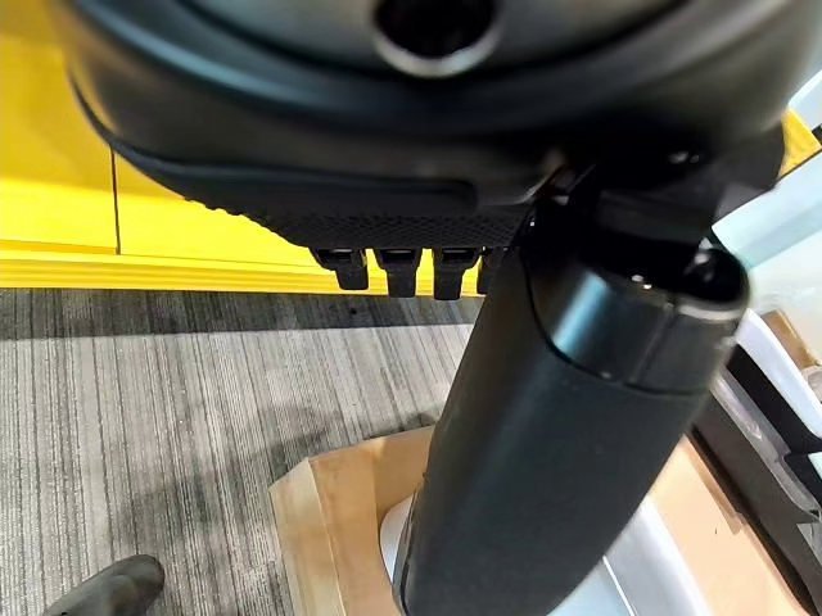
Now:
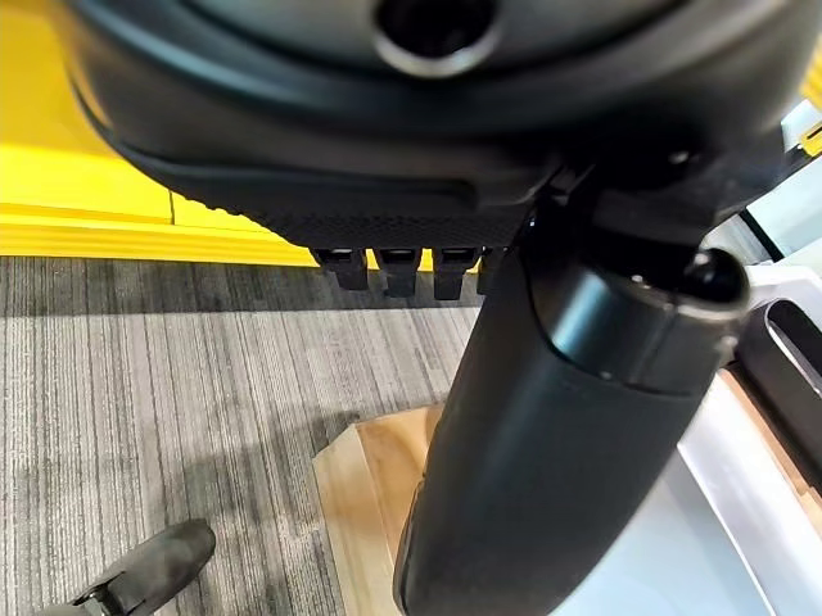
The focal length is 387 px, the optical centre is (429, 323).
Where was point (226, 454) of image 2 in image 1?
[178, 484]
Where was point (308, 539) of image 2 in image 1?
[263, 571]
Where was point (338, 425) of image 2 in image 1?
[298, 450]
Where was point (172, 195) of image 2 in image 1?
[118, 223]
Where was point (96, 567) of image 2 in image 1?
[37, 607]
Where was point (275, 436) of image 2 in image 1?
[231, 464]
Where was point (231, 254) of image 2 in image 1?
[182, 283]
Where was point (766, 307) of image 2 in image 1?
hidden
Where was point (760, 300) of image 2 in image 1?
hidden
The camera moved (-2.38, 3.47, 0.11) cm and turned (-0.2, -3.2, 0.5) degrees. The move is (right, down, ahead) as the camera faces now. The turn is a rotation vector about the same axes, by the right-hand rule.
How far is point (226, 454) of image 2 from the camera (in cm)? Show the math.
In image 1: (178, 484)
Lens distortion: small
With the camera's turn undone = (178, 484) rotated by (0.2, 3.2, -0.5) degrees = (209, 479)
Disparity in y = 479 - 454 = 25 px
Pixels from centre = 479 - 323 = 156 px
Depth = (focal length * move down - pixels from centre * move ahead) / disparity = (387 * 3.47 - 156 * 0.11) / 25 = (1342.89 - 17.16) / 25 = 1325.73 / 25 = 53.0 cm
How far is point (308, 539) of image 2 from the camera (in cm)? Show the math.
In image 1: (263, 571)
Lens distortion: small
With the camera's turn undone = (263, 571) rotated by (0.2, 3.2, -0.5) degrees = (290, 565)
Disparity in y = 565 - 539 = 26 px
Pixels from centre = 565 - 323 = 242 px
Depth = (focal length * move down - pixels from centre * move ahead) / disparity = (387 * 3.47 - 242 * 0.11) / 26 = (1342.89 - 26.62) / 26 = 1316.27 / 26 = 50.6 cm
